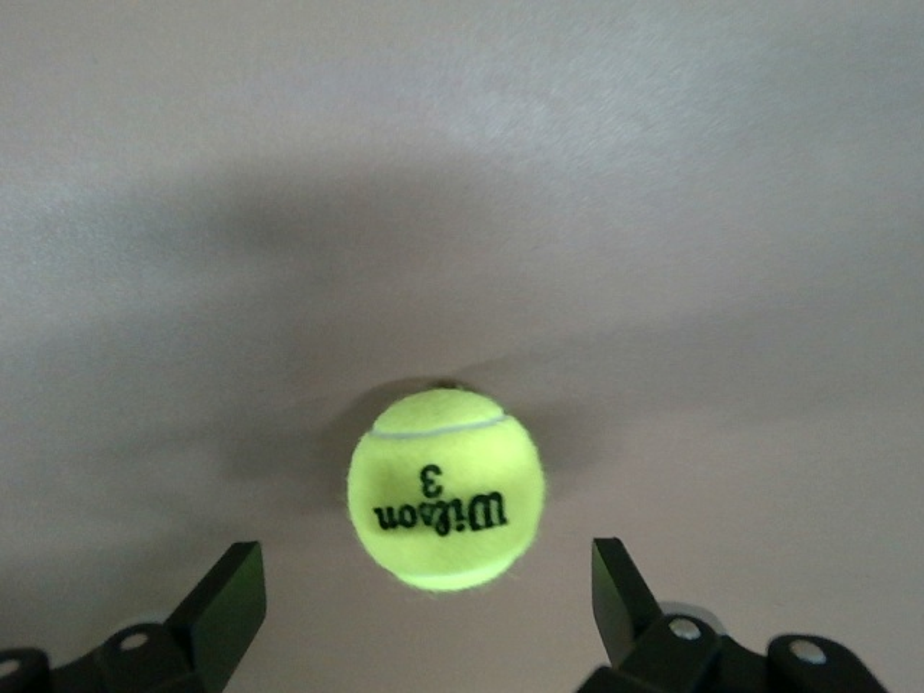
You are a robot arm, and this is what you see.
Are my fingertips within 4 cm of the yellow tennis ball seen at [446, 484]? yes
